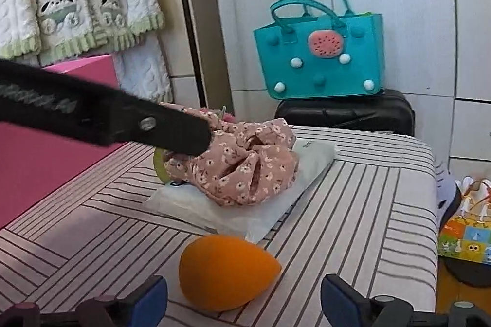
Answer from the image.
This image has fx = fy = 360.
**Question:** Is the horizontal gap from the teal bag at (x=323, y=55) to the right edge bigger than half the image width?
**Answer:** no

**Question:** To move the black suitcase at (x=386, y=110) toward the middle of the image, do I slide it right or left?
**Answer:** left

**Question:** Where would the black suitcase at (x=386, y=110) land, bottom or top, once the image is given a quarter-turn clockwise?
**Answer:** bottom

